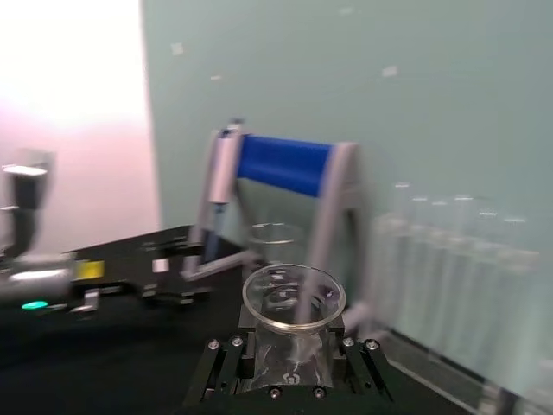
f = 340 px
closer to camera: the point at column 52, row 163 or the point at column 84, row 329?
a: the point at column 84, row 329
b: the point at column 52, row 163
a

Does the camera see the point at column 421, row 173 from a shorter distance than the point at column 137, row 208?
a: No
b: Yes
b

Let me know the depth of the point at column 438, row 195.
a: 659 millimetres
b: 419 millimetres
b

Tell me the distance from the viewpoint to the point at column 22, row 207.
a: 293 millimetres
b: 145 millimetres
a

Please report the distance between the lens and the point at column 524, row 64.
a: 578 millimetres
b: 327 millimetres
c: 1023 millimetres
b

